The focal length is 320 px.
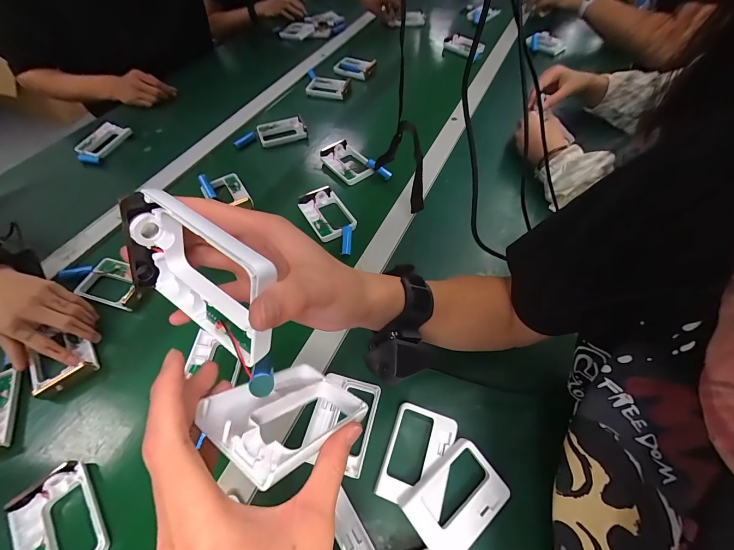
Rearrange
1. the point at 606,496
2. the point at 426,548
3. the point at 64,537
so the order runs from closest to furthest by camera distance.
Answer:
1. the point at 606,496
2. the point at 426,548
3. the point at 64,537

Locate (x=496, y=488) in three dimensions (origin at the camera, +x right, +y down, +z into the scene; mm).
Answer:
(126, 208, 314)

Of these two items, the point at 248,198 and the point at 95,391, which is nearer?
the point at 95,391

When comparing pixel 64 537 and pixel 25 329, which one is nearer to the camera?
pixel 64 537

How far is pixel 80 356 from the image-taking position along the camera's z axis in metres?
0.418

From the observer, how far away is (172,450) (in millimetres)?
138

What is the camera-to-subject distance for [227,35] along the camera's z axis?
108.5cm

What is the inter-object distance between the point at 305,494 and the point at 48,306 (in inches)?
17.36

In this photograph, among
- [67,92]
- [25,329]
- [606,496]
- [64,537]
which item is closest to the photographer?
[606,496]

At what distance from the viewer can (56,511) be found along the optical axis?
1.073ft

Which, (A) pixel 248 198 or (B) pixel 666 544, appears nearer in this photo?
(B) pixel 666 544

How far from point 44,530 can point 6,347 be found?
0.225 meters

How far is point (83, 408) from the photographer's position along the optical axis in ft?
1.284

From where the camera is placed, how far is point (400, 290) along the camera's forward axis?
25.3 cm

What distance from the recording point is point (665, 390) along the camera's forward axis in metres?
0.203

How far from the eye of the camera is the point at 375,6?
1.045 metres

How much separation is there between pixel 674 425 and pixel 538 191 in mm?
452

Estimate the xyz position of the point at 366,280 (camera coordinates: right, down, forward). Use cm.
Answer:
(0.0, 0.4, 22.8)

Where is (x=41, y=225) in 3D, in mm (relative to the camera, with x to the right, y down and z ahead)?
(-677, -103, 675)

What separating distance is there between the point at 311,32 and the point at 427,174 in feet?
2.227

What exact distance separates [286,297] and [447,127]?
663 mm

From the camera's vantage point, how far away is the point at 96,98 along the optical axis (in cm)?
84.6

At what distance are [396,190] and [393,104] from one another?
28.7 centimetres
